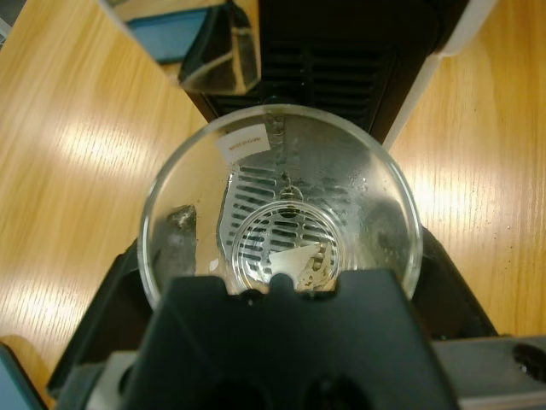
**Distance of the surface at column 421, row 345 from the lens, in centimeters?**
about 4.4 cm

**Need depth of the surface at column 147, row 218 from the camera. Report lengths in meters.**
about 0.088 m

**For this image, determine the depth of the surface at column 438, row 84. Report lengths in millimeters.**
about 183 mm

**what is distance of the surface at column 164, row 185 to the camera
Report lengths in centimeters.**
about 9.2 cm

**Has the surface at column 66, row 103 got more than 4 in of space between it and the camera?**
yes

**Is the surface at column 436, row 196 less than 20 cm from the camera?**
yes

